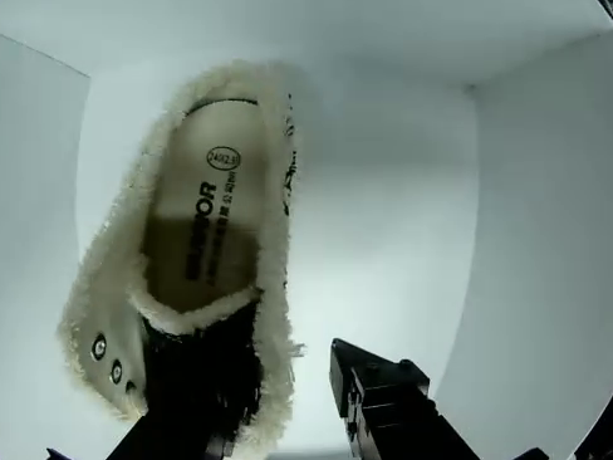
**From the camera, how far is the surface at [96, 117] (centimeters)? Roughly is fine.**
Looks like 13 centimeters.

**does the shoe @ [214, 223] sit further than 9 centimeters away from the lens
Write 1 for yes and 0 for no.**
1

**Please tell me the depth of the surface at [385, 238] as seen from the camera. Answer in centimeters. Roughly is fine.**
That's 16 centimeters.

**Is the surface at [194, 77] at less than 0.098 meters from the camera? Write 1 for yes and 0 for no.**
0

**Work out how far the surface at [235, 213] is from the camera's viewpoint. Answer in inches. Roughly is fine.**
Roughly 5 inches.

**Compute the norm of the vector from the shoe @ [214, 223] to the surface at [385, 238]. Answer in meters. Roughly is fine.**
It's about 0.10 meters.

